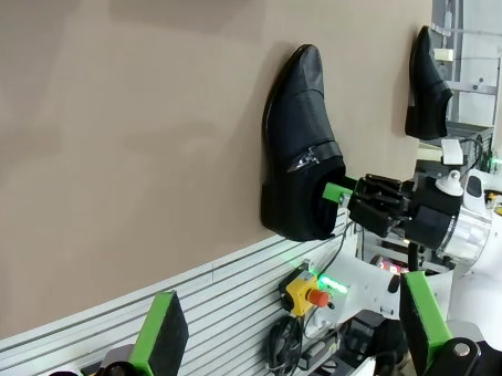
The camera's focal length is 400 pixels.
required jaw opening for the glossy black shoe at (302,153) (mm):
98
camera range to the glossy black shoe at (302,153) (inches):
20.1
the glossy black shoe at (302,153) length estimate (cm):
26.7
